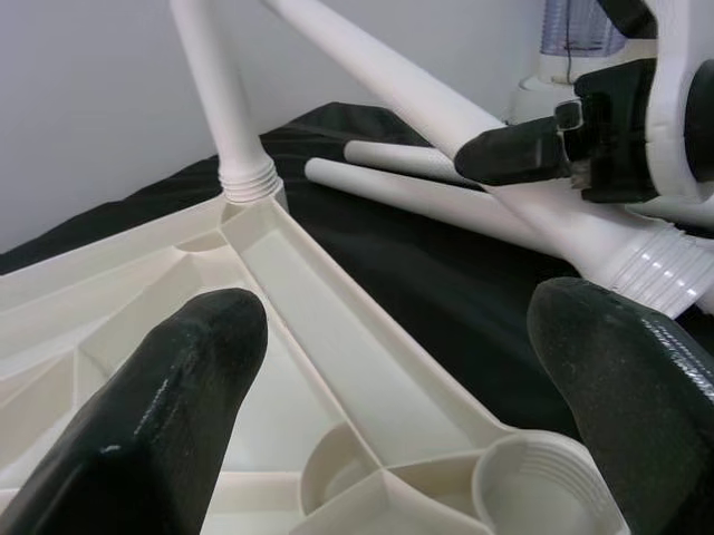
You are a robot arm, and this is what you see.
Question: Does this frame include the bare socket?
Answer: Yes.

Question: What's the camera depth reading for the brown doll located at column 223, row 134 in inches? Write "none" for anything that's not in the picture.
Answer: none

